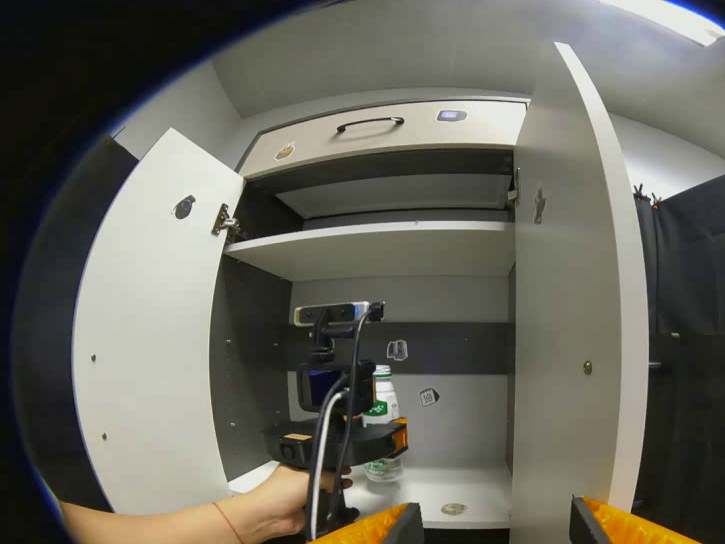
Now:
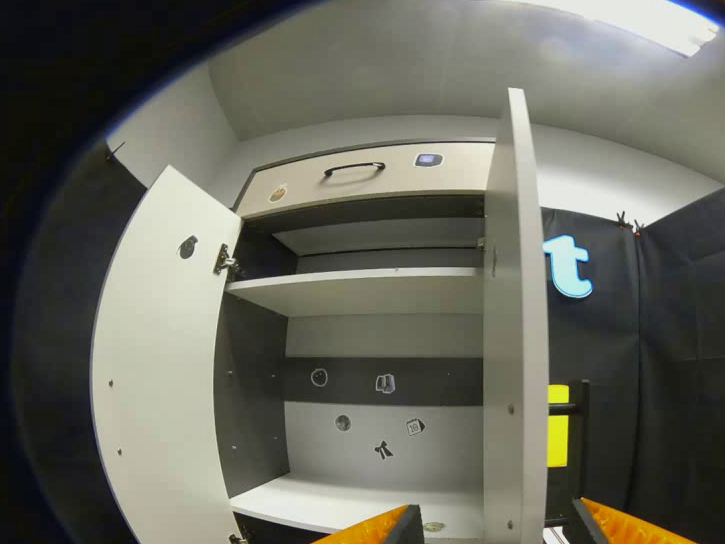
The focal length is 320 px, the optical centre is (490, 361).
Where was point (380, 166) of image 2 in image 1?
[398, 121]
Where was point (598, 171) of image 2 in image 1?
hidden
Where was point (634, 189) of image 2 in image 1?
[649, 164]
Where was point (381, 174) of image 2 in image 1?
[400, 128]
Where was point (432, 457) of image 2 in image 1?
[449, 430]
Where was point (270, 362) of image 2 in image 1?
[272, 330]
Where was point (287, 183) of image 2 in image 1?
[295, 141]
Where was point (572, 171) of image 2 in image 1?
hidden
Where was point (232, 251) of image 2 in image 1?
[233, 211]
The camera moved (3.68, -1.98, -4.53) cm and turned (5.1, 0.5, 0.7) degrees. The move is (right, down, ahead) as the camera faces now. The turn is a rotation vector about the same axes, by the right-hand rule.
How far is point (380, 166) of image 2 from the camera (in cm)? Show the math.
In image 1: (398, 121)
Lens distortion: too large to triangulate
Estimated depth ~ 43.9 cm
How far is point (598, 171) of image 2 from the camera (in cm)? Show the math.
In image 1: hidden, so can't triangulate
Estimated depth ~ 131.8 cm
